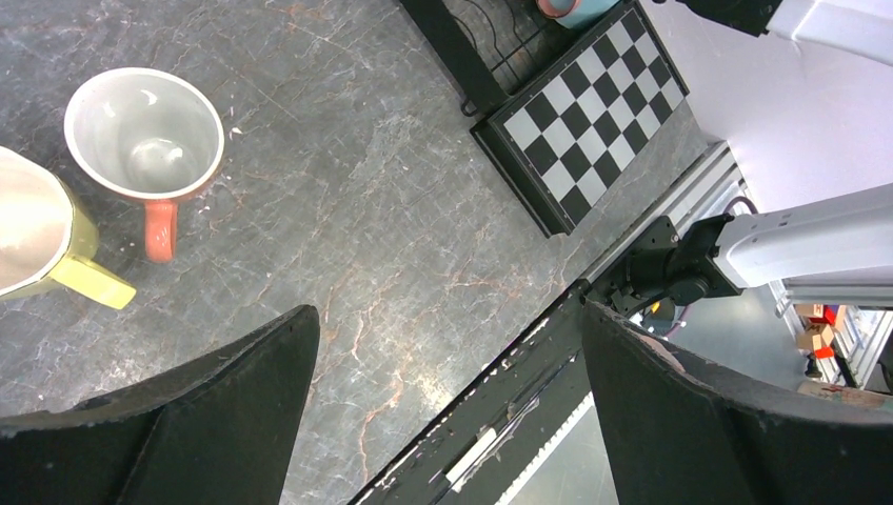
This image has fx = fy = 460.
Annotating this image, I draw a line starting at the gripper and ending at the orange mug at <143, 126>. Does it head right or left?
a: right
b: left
b
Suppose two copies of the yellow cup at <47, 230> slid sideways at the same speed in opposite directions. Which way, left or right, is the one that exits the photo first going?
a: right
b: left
b
